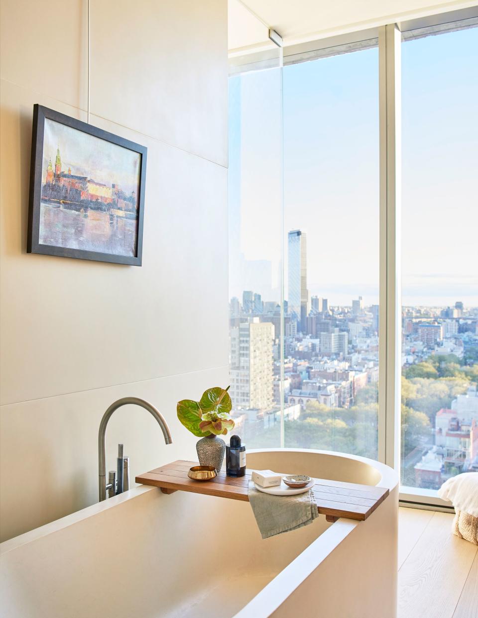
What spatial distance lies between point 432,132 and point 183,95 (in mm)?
1686

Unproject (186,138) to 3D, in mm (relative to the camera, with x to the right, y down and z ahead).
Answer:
(-225, -732, 2514)

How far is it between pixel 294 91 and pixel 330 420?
7.01 feet

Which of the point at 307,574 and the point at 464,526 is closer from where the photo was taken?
the point at 307,574

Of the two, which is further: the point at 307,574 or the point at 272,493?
the point at 272,493

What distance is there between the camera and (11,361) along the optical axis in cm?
168

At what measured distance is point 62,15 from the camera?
6.09 ft

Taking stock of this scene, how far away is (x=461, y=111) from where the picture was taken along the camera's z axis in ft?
11.1

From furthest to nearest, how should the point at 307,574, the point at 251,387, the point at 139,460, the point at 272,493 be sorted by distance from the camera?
the point at 251,387 > the point at 139,460 > the point at 272,493 > the point at 307,574

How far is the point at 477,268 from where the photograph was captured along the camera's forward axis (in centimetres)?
335

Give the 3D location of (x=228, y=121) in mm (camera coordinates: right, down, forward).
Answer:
(-55, -964, 3020)

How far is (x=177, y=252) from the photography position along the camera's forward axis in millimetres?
2443

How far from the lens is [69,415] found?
1.89 m

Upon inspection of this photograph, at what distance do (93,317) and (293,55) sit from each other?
8.60ft

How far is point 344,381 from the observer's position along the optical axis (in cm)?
366

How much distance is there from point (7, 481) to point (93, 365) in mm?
458

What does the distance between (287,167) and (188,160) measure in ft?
4.77

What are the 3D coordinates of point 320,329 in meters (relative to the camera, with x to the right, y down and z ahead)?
(0.52, 0.13, 3.73)

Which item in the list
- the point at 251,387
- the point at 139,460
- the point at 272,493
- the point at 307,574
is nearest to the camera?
the point at 307,574

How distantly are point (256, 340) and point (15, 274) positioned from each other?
6.50ft

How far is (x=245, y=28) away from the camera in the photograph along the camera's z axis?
3.28 m

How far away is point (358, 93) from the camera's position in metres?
3.66
